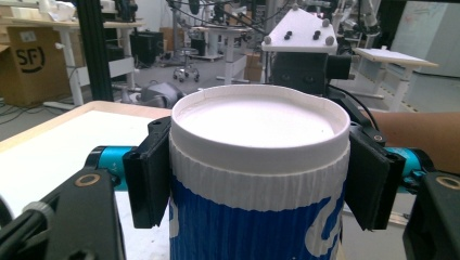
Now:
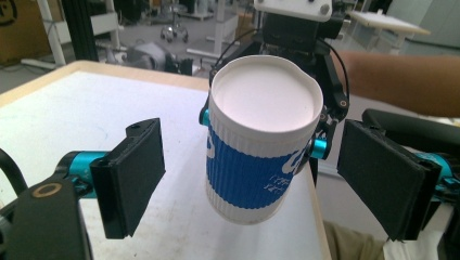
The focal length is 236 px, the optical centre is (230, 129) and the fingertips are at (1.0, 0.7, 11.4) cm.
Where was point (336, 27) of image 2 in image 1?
[345, 64]
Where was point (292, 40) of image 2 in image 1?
[301, 78]
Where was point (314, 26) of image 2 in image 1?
[322, 61]
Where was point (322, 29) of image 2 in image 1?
[332, 66]
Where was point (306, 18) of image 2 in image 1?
[312, 52]
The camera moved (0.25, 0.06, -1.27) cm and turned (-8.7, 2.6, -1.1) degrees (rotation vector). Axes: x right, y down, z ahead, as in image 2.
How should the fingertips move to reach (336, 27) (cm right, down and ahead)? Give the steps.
Match in image 1: (345, 64)
Lens distortion: small
Corrected for the turn = (345, 64) rotated by (8.7, -2.6, 1.1) degrees = (339, 28)
Disparity in x = 339 - 336 = 3 px, too small to triangulate
Depth ~ 18.0 cm
Right of the camera ~ 8.2 cm
Down from the camera ~ -7.9 cm
Offset = (right, down, depth) - fingertips = (8.2, -7.9, 18.0) - (1.0, 0.7, 11.4) = (7.2, -8.6, 6.6) cm
Would closing now pinch that exact spot? no
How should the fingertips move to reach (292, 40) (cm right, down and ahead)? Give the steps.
Match in image 1: (301, 78)
Lens distortion: small
Corrected for the turn = (301, 78) rotated by (8.7, -2.6, 1.1) degrees = (294, 41)
Disparity in x = 294 - 292 = 2 px, too small to triangulate
Depth ~ 18.7 cm
Right of the camera = (x - centre x) * depth / focal length = (292 - 230) * 18.7 / 236 = 4.9 cm
Down from the camera = (y - centre y) * depth / focal length = (40 - 129) * 18.7 / 236 = -7.1 cm
Offset = (right, down, depth) - fingertips = (4.9, -7.1, 18.7) - (1.0, 0.7, 11.4) = (3.9, -7.8, 7.3) cm
Would closing now pinch that exact spot? no
